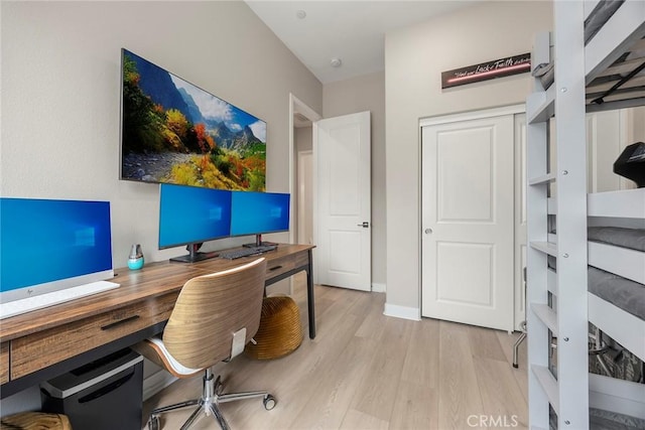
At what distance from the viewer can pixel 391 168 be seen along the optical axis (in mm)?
2664

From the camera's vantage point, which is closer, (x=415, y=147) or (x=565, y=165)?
(x=565, y=165)

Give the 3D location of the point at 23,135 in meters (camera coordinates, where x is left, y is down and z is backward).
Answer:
(1.28, -0.34, -1.07)

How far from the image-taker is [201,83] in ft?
6.16

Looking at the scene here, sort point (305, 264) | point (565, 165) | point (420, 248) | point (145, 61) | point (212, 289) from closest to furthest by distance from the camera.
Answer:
1. point (565, 165)
2. point (212, 289)
3. point (145, 61)
4. point (305, 264)
5. point (420, 248)

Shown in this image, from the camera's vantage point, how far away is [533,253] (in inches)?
40.8

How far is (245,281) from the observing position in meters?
1.10

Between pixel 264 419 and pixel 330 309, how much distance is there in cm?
155

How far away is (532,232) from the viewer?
1.06 meters

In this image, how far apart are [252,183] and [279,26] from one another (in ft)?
5.61

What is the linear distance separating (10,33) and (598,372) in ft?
10.6

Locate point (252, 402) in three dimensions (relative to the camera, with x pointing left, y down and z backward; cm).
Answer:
(41, 110, -146)

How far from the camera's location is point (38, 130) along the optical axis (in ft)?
3.65

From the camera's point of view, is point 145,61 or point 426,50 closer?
point 145,61

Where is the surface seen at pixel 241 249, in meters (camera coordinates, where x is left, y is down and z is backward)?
(0.66, 0.28, -2.03)

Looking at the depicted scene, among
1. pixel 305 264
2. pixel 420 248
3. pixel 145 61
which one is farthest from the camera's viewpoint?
pixel 420 248

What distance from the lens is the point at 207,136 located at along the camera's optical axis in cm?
185

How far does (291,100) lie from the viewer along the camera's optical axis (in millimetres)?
2990

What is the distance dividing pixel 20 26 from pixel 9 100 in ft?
1.07

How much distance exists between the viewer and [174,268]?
143 centimetres

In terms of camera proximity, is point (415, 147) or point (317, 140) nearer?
point (415, 147)

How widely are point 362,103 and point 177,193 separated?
2.85 metres

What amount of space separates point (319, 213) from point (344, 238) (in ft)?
1.66
